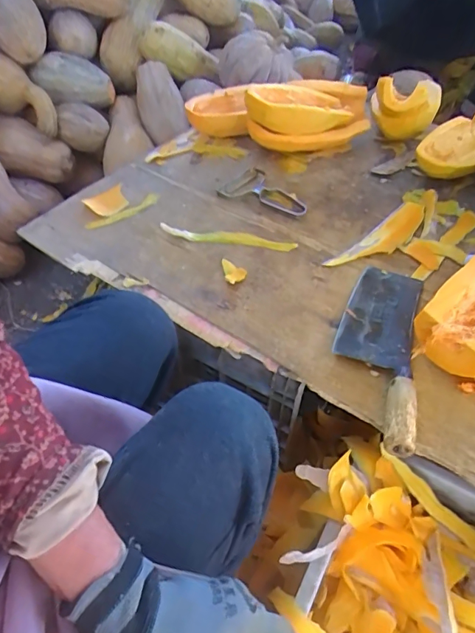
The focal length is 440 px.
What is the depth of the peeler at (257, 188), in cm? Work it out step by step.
Edge pixels: (218, 189), (305, 213)
Actual size ≈ 14.5 cm
Size in the image = √((305 − 218)² + (213 − 189)²) = 90 px
Distance from the camera = focal length × actual size ÷ size in the image = 440 × 14.5 ÷ 90 = 70.9 cm
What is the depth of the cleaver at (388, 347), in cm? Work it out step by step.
Edge pixels: (399, 274), (390, 452)
Actual size ≈ 20.1 cm
Size in the image = √((399 − 390)² + (452 − 274)²) = 178 px
Distance from the camera = focal length × actual size ÷ size in the image = 440 × 20.1 ÷ 178 = 49.7 cm
